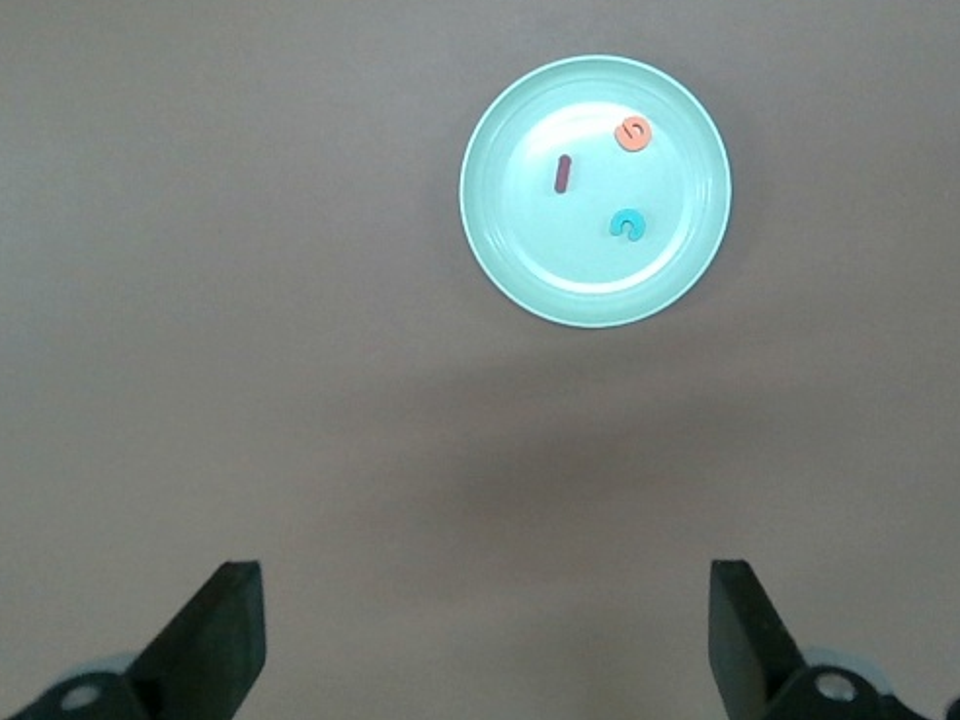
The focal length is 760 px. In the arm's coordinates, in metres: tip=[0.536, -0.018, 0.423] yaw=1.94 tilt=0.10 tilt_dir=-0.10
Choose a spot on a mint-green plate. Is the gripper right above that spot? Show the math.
Mint-green plate: at (594, 254)
Where the gripper would land: (547, 278)
Offset right in the picture ≈ 0.037 m
Offset up in the picture ≈ 0.017 m
Picture right, in the arm's axes = (cos(yaw), sin(yaw)) = (cos(1.94), sin(1.94)) = (-0.361, 0.933)
Picture up, in the arm's axes = (-sin(yaw), cos(yaw)) = (-0.933, -0.361)
Move = offset right · picture right + offset up · picture up = 0.037 · (-0.361, 0.933) + 0.017 · (-0.933, -0.361) = (-0.029, 0.028) m
New position = tip + move = (0.536, -0.018) + (-0.029, 0.028) = (0.507, 0.010) m
Length of the move = √((-0.029)² + 0.028²) = 0.040 m
Lined up (within 0.02 m)? 0.040 ≥ 0.02, so no
